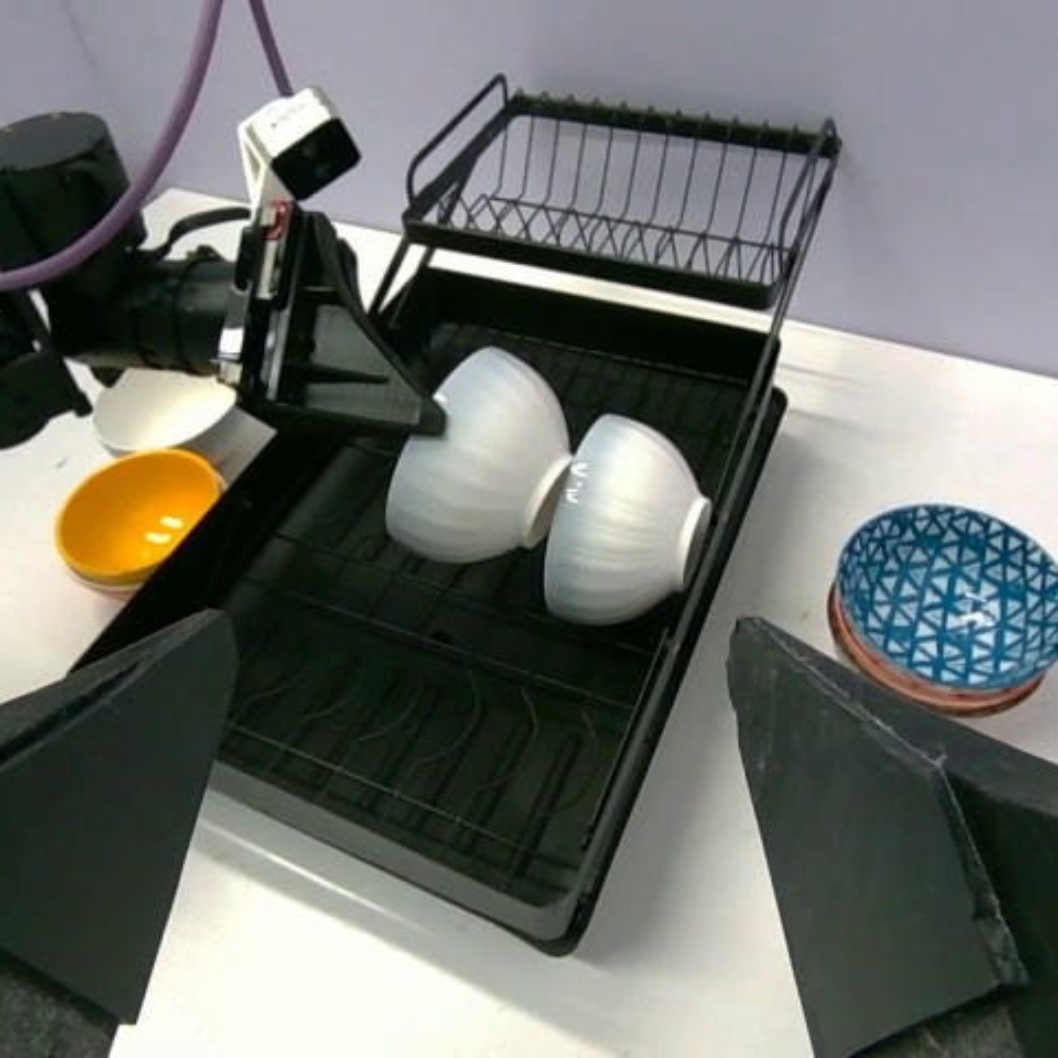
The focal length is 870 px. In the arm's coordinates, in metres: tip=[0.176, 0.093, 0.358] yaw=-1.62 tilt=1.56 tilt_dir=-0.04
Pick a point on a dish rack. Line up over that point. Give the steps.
Dish rack: at (448, 732)
Spot straight below the gripper: (576, 1024)
Error right in the picture ≈ -0.067 m
Error up in the picture ≈ 0.147 m
Picture right, in the arm's axes = (cos(yaw), sin(yaw)) = (cos(-1.62), sin(-1.62)) = (-0.049, -0.999)
Picture up, in the arm's axes = (-sin(yaw), cos(yaw)) = (0.999, -0.049)
Move = error right × picture right + error up × picture up = -0.067 × (-0.049, -0.999) + 0.147 × (0.999, -0.049) = (0.150, 0.060) m
New position = tip + move = (0.176, 0.093) + (0.150, 0.060) = (0.326, 0.153) m
Distance to move = √(0.150² + 0.060²) = 0.162 m
Lined up before the move (within 0.02 m)? 0.162 ≥ 0.02, so no
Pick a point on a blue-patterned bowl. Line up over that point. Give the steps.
Blue-patterned bowl: at (946, 589)
Spot straight below the gripper: (576, 1024)
Error right in the picture ≈ 0.228 m
Error up in the picture ≈ 0.217 m
Picture right, in the arm's axes = (cos(yaw), sin(yaw)) = (cos(-1.62), sin(-1.62)) = (-0.049, -0.999)
Picture up, in the arm's axes = (-sin(yaw), cos(yaw)) = (0.999, -0.049)
Move = error right × picture right + error up × picture up = 0.228 × (-0.049, -0.999) + 0.217 × (0.999, -0.049) = (0.206, -0.238) m
New position = tip + move = (0.176, 0.093) + (0.206, -0.238) = (0.382, -0.145) m
Distance to move = √(0.206² + (-0.238)²) = 0.315 m
Lined up before the move (within 0.02 m)? 0.315 ≥ 0.02, so no
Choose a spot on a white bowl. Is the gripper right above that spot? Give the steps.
White bowl: at (472, 497)
Spot straight below the gripper: (576, 1024)
Error right in the picture ≈ -0.035 m
Error up in the picture ≈ 0.198 m
Picture right, in the arm's axes = (cos(yaw), sin(yaw)) = (cos(-1.62), sin(-1.62)) = (-0.049, -0.999)
Picture up, in the arm's axes = (-sin(yaw), cos(yaw)) = (0.999, -0.049)
Move = error right × picture right + error up × picture up = -0.035 × (-0.049, -0.999) + 0.198 × (0.999, -0.049) = (0.200, 0.025) m
New position = tip + move = (0.176, 0.093) + (0.200, 0.025) = (0.376, 0.118) m
Distance to move = √(0.200² + 0.025²) = 0.202 m
Lined up (within 0.02 m)? 0.202 ≥ 0.02, so no
